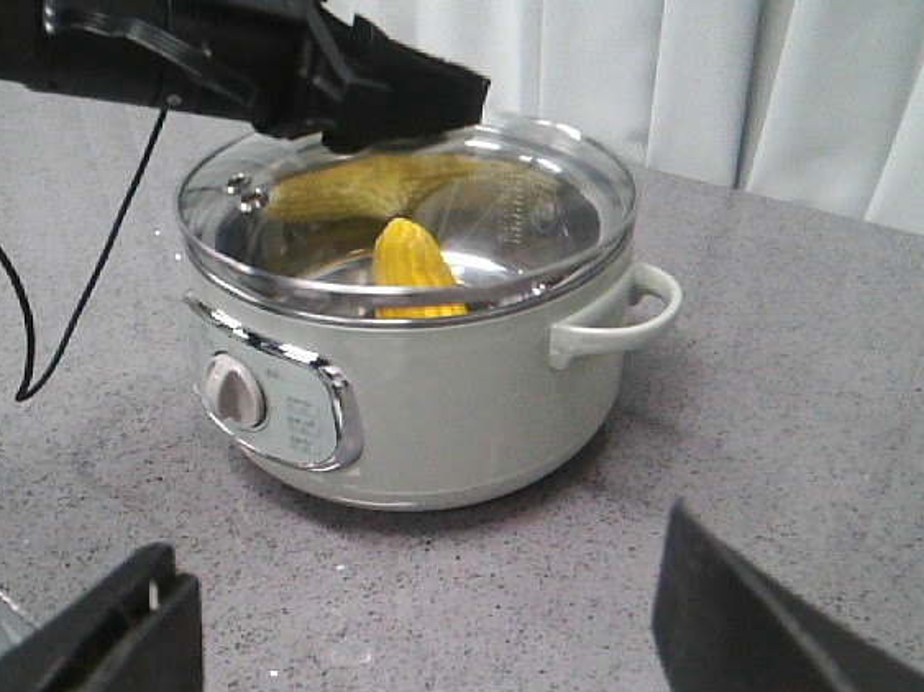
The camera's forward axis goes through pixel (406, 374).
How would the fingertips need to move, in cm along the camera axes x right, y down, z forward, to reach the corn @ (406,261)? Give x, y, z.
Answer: (-0.3, -9.6, 34.2)
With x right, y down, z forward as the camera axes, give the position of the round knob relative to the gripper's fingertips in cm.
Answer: (-8.5, -2.1, 27.2)
